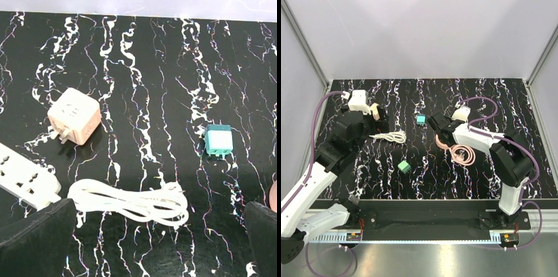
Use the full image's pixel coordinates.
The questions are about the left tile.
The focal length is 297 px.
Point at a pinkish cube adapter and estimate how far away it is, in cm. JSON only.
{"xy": [73, 115], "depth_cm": 42.8}
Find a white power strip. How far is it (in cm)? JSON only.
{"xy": [4, 162], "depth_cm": 41.2}
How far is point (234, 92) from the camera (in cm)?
55.8
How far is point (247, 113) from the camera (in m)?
0.544
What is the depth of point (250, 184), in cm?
48.8
